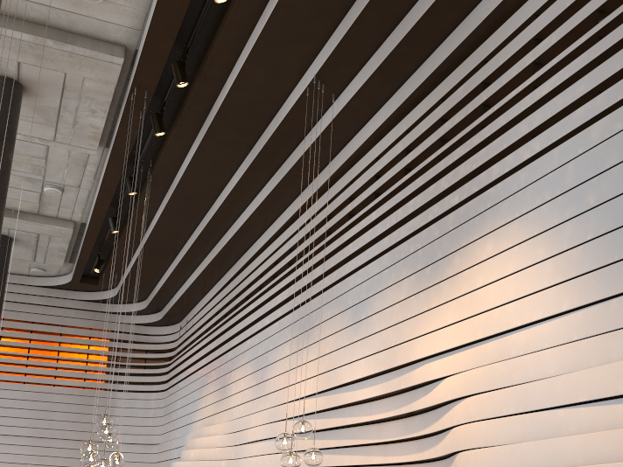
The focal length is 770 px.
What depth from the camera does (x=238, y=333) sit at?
1088cm

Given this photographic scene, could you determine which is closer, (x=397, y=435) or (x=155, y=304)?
(x=397, y=435)

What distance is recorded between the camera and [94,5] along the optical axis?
7438 millimetres

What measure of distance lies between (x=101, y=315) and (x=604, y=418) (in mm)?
13484

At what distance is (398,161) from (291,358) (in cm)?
259

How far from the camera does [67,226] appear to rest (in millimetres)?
12620

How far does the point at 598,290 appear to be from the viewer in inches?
164

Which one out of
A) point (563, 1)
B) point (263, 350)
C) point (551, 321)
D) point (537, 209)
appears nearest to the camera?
point (551, 321)

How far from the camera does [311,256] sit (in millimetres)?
8699

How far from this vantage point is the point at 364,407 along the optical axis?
22.4ft

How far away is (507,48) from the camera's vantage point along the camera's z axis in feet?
18.6

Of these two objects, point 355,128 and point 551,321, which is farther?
point 355,128

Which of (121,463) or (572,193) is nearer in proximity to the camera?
(572,193)

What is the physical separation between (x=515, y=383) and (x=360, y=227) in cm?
298

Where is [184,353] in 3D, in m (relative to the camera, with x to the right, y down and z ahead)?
(-2.39, 2.25, 14.26)

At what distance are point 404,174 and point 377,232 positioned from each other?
0.55 m

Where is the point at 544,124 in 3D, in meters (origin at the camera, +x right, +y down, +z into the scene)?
(1.46, -0.67, 5.02)

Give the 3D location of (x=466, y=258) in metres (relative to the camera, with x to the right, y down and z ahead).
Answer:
(1.09, 0.18, 5.48)

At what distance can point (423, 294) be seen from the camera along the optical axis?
5.96m

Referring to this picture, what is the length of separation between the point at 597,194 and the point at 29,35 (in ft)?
18.6

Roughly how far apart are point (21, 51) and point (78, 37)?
620 millimetres

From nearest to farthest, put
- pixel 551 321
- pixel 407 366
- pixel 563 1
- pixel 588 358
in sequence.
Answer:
pixel 588 358 < pixel 551 321 < pixel 563 1 < pixel 407 366

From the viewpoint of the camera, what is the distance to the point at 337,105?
24.9 ft
